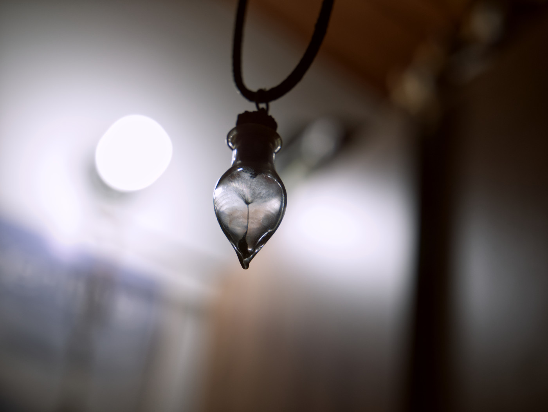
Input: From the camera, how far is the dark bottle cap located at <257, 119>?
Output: 15.5 cm
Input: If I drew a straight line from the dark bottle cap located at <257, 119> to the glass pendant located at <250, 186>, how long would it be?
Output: 2.1 cm
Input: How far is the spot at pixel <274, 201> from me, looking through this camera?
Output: 14.2 cm
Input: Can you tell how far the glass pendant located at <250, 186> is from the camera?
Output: 14.2 cm
